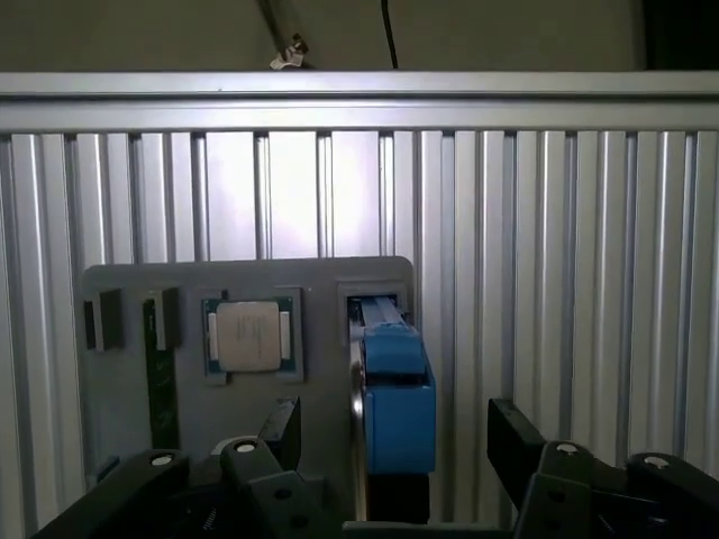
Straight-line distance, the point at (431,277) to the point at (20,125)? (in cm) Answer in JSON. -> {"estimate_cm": 27.2}
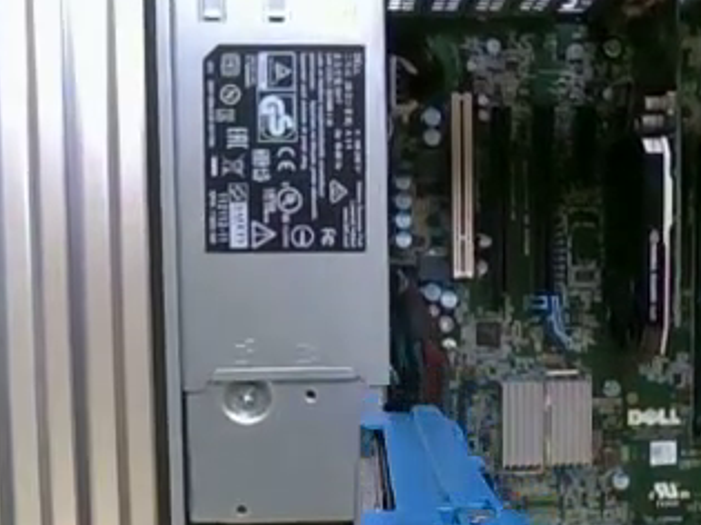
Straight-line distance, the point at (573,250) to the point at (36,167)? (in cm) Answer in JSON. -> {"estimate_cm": 26.5}
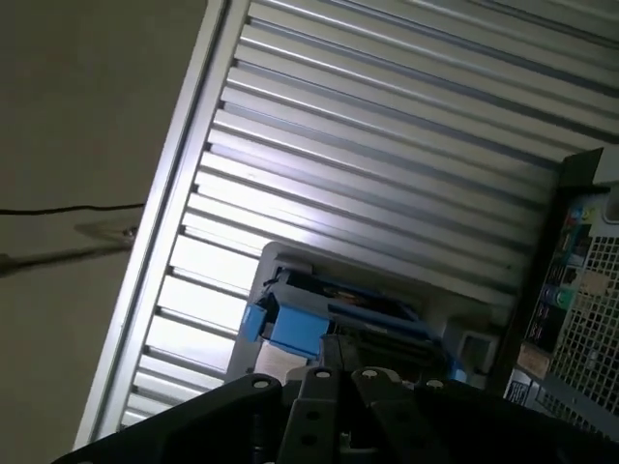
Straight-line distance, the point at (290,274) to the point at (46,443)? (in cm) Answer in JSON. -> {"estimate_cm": 139.8}
